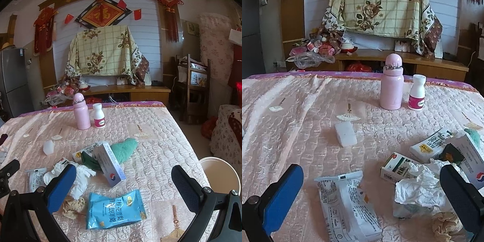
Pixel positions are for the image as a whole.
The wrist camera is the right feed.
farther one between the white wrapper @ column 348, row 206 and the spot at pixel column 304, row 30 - The spot at pixel column 304, row 30
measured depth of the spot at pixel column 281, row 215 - 6.9 cm
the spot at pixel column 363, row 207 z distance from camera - 22.5 cm
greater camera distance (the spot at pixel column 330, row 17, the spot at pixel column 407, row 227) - The spot at pixel column 330, row 17
